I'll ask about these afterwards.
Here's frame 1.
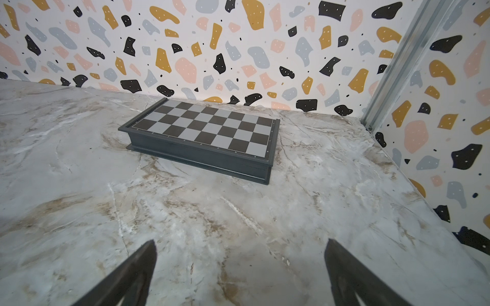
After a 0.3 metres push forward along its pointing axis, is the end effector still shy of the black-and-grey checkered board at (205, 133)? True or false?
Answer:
false
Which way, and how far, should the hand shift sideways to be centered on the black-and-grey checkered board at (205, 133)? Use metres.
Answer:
left: 0.056 metres
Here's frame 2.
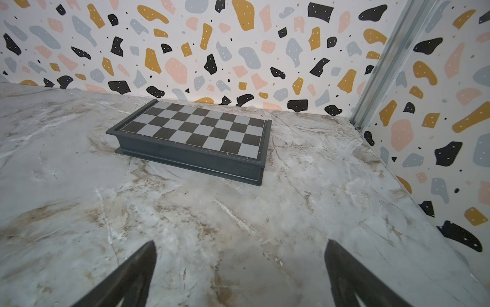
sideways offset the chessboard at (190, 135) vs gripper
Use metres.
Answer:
left: 0.077 metres
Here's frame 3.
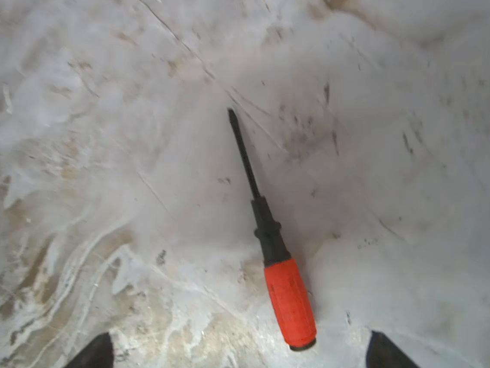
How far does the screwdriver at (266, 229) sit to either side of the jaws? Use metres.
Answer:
right: 0.016 metres
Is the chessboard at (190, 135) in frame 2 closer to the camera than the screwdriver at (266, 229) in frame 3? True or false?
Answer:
false
